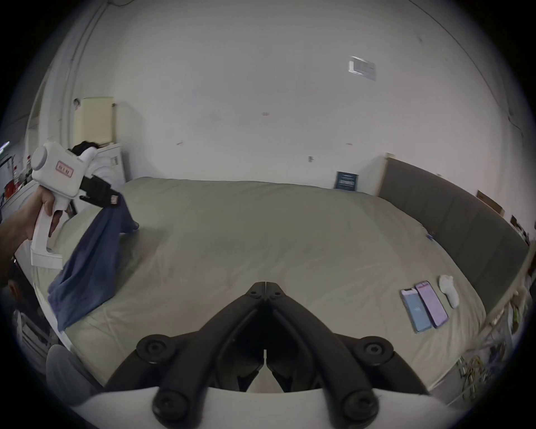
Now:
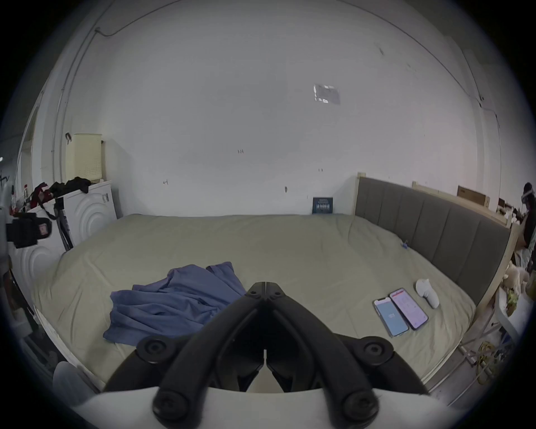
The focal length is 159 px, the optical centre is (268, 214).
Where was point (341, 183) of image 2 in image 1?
[367, 161]
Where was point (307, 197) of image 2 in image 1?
[332, 170]
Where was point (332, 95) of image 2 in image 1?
[367, 70]
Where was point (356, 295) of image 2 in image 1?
[385, 283]
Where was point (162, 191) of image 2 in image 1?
[176, 153]
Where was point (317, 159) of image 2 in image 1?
[346, 131]
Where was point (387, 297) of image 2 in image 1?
[413, 288]
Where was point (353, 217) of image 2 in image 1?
[377, 199]
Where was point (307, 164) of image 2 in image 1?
[335, 135]
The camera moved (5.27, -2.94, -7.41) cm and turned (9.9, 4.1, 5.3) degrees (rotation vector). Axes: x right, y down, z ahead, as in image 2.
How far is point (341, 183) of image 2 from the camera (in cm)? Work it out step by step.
Same point in image 1: (367, 161)
Lens distortion: too large to triangulate
Depth by eye ~ 119.2 cm
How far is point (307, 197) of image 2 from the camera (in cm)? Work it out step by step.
Same point in image 1: (332, 170)
Lens distortion: small
Corrected for the turn = (332, 170) rotated by (-9.9, -4.1, -5.3) degrees = (314, 194)
Shift in x = 314 - 307 = 7 px, too small to triangulate
Depth by eye ~ 121.0 cm
